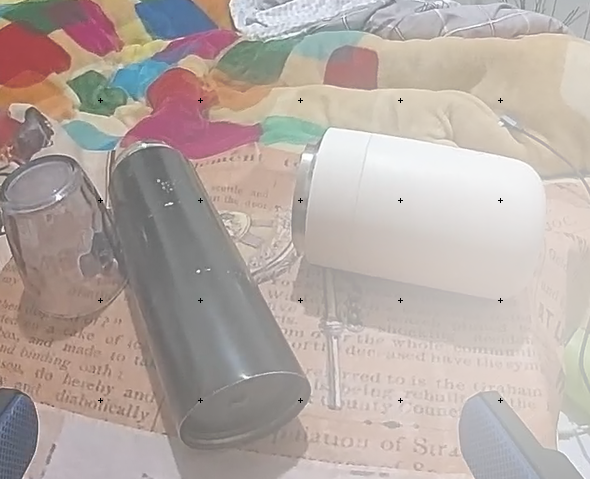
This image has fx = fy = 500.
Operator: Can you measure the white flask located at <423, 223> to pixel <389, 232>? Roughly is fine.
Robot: 2 cm
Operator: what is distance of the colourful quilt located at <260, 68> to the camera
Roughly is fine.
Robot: 73 cm
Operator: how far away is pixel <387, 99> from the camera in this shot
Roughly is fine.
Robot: 61 cm
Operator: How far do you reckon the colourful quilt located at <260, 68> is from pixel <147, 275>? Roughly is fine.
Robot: 56 cm
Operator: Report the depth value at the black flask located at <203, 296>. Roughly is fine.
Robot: 22 cm
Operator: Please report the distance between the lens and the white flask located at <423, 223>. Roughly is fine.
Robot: 25 cm
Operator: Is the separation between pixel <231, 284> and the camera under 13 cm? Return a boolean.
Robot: false
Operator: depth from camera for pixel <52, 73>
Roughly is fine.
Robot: 68 cm
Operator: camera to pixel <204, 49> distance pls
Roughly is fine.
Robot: 77 cm
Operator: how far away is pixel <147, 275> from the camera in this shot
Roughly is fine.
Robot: 25 cm
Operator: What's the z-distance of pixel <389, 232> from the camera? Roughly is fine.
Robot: 26 cm
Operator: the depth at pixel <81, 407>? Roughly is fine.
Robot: 24 cm
